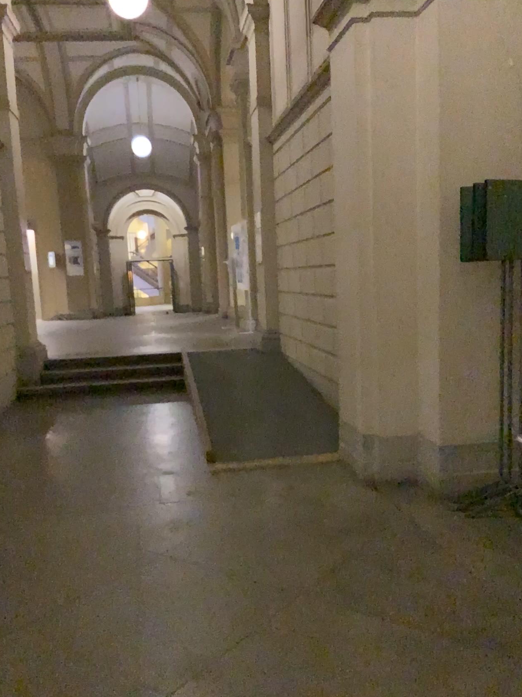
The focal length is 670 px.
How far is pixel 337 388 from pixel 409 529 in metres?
1.33

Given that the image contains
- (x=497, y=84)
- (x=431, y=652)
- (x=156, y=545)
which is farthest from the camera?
(x=497, y=84)

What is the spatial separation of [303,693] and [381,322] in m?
2.53

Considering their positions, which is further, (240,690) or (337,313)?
(337,313)

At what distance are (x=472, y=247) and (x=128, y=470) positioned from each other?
109 inches

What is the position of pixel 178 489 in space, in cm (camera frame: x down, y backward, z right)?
(92, -434, -54)

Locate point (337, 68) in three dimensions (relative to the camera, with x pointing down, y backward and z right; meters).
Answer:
(-1.73, -4.18, 0.47)

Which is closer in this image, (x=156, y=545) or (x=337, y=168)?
(x=156, y=545)

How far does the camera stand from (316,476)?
4.53m

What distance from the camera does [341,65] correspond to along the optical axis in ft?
13.6

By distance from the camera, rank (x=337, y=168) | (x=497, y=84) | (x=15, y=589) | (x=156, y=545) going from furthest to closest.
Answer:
1. (x=337, y=168)
2. (x=497, y=84)
3. (x=156, y=545)
4. (x=15, y=589)

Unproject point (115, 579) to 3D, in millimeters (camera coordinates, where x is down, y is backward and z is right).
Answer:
(1069, -3061, -673)

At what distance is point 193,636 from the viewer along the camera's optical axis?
2565 mm

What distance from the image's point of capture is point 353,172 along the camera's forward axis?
164 inches

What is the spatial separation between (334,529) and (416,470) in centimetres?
90

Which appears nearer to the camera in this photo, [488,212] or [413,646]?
[413,646]

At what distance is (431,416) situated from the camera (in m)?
4.04

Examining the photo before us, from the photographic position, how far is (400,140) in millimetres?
4114

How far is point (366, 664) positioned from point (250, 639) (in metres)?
0.45

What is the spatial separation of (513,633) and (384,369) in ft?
6.64

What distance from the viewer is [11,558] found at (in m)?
3.34

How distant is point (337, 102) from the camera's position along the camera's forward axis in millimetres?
4187

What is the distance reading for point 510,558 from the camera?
10.4ft
